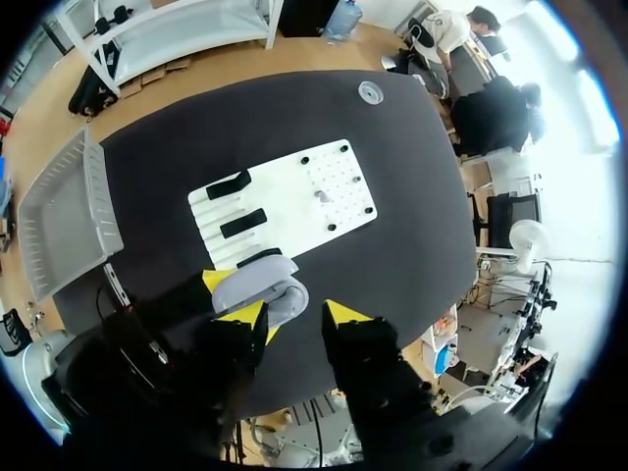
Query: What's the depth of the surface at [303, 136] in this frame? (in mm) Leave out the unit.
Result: 343
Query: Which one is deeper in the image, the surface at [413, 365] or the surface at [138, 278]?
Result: surface at [413, 365]
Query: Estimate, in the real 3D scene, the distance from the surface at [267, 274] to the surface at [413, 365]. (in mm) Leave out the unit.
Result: 1799
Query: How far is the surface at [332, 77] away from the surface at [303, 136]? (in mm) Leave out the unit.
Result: 180
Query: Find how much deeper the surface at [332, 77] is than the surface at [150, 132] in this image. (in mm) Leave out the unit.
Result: 89
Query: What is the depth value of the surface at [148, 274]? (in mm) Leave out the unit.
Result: 275
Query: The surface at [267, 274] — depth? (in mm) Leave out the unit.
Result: 97
